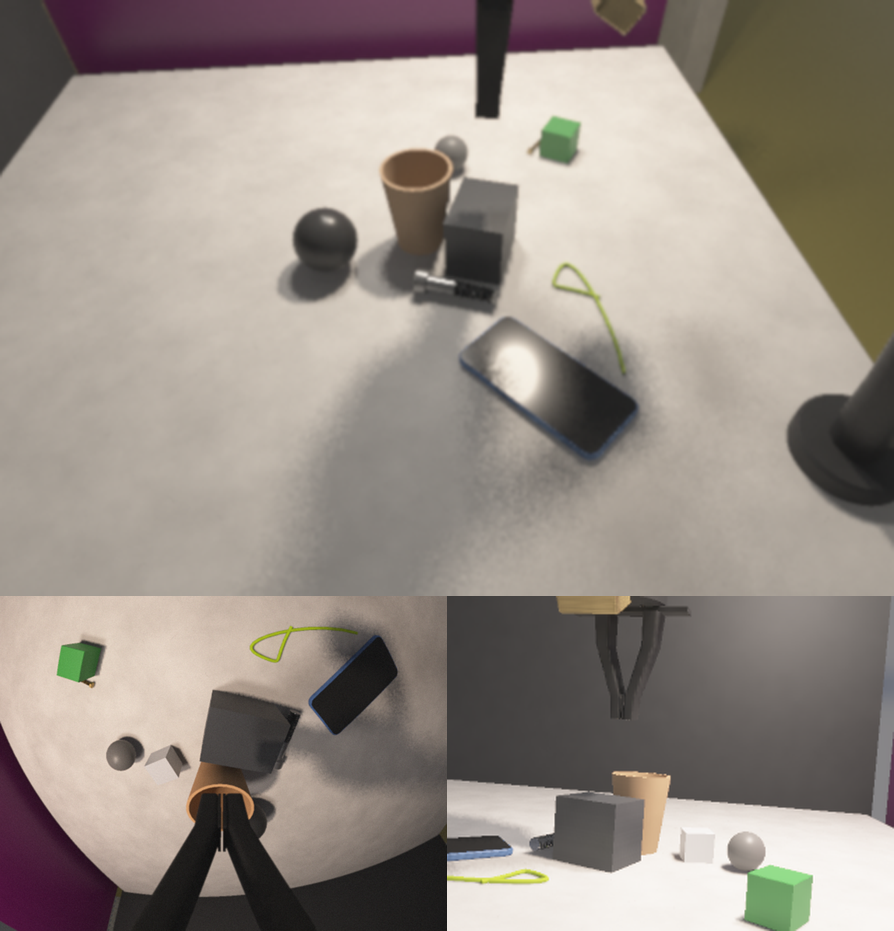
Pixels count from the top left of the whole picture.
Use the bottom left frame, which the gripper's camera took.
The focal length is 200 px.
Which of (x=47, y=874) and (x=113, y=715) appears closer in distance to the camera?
(x=113, y=715)

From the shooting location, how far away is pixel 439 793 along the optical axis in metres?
0.368

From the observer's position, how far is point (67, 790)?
1.058ft

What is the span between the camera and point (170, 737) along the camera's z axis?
0.882 ft

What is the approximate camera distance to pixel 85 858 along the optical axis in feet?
1.660

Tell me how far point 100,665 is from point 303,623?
0.254 meters

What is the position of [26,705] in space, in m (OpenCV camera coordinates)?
(-0.331, -0.098, 0.221)

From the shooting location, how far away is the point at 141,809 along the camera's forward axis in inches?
13.60

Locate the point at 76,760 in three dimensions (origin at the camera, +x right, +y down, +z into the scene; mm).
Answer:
(-248, -5, 284)

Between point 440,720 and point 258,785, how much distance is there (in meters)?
0.417

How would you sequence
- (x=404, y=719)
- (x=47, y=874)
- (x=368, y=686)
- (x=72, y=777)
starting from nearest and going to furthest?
(x=368, y=686)
(x=404, y=719)
(x=72, y=777)
(x=47, y=874)

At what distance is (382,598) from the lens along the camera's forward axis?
151mm

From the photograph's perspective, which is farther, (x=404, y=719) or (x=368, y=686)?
(x=404, y=719)

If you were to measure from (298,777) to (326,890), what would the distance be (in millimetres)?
513

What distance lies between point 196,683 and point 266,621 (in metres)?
0.112

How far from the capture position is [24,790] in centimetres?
32.3

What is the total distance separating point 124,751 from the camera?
9.48 inches
